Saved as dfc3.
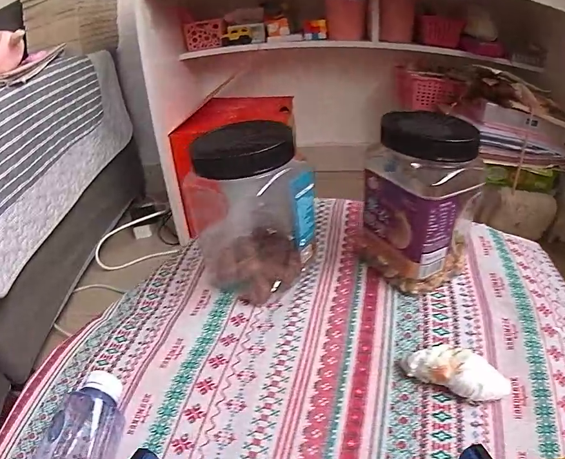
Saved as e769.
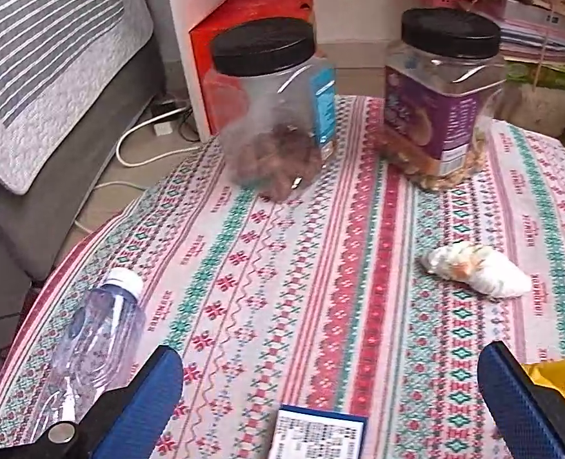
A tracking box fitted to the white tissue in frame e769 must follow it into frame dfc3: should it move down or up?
down
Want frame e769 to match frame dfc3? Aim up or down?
up
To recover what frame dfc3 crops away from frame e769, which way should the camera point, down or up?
down
